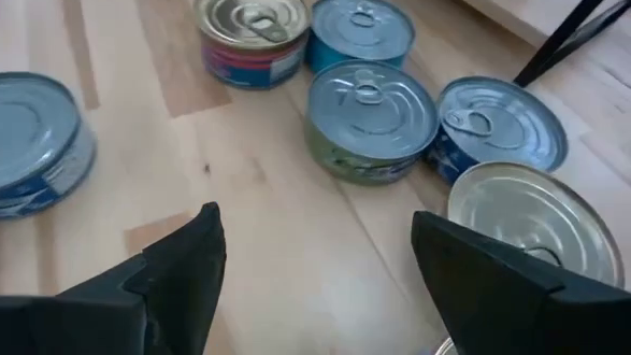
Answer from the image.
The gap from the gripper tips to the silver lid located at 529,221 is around 130 millimetres.
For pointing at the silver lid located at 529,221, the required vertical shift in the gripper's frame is down.
